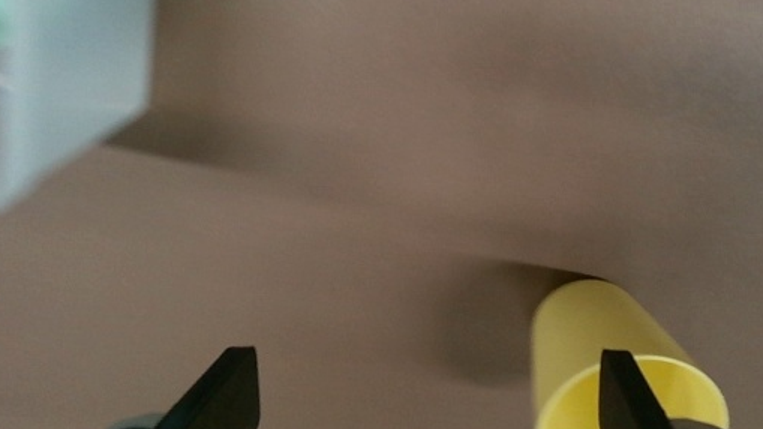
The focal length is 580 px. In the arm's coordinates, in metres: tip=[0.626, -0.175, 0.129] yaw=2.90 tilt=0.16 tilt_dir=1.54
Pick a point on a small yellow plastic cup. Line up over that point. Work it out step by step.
Small yellow plastic cup: pixel (585, 318)
Spot straight below the gripper: (435, 223)
Error right in the picture ≈ 0.067 m
Error up in the picture ≈ -0.035 m
Picture right, in the arm's axes = (cos(yaw), sin(yaw)) = (cos(2.90), sin(2.90)) = (-0.971, 0.239)
Picture up, in the arm's axes = (-sin(yaw), cos(yaw)) = (-0.239, -0.971)
Move = error right · picture right + error up · picture up = 0.067 · (-0.971, 0.239) + (-0.035) · (-0.239, -0.971) = (-0.057, 0.050) m
Target = tip + move = (0.626, -0.175) + (-0.057, 0.050) = (0.569, -0.125) m
Length of the move = √((-0.057)² + 0.050²) = 0.076 m
Lined up already (within 0.02 m)? 0.076 ≥ 0.02, so no
